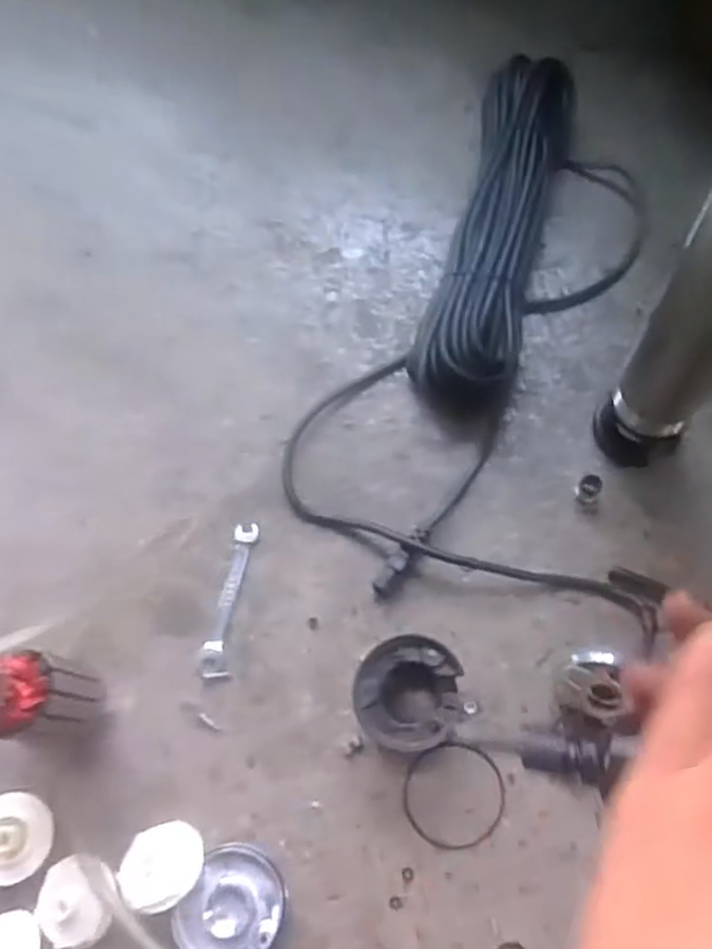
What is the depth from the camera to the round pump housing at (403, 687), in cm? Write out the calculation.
Edge pixels: (409, 634), (409, 754)
Physical size across the view: about 8.6 cm
Size in pixels = 754 - 634 = 120 px
Focal length: about 760 px
Distance = focal length * physical size / size in pixels = 760 * 8.6 / 120 = 54.5 cm
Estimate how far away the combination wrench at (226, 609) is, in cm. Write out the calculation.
Edge pixels: (244, 523), (211, 681)
Physical size across the view: about 12.6 cm
Size in pixels = sqrt((244 - 211)^2 + (681 - 523)^2) = 161 px
Distance = focal length * physical size / size in pixels = 760 * 12.6 / 161 = 59.5 cm
